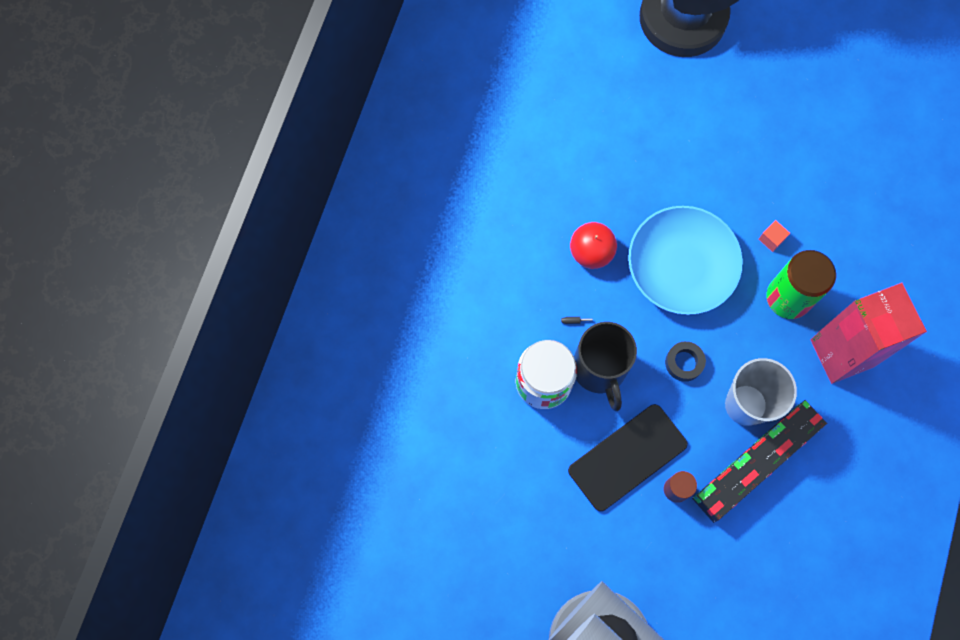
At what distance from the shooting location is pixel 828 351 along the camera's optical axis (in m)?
1.635

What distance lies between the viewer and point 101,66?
2578 millimetres

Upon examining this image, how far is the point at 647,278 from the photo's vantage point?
5.560 feet

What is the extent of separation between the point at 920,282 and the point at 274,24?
1.534 metres

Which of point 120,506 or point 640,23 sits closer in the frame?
point 120,506

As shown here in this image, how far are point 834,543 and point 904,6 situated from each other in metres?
0.834

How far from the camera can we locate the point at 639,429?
1.639 metres

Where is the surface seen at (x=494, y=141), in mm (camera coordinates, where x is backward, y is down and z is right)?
(-1758, -265, 22)

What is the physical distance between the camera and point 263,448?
64.31 inches

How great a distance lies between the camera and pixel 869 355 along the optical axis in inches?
59.39

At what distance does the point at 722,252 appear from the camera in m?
1.702

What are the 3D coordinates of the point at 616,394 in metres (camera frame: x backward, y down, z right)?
(-1.575, 0.099, 0.182)

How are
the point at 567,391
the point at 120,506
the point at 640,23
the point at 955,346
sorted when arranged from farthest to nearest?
the point at 640,23 > the point at 955,346 > the point at 567,391 > the point at 120,506

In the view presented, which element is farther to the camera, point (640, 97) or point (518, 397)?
point (640, 97)

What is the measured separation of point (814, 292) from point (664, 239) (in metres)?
0.240

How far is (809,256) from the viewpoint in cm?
158.8

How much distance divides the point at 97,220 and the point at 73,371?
325mm
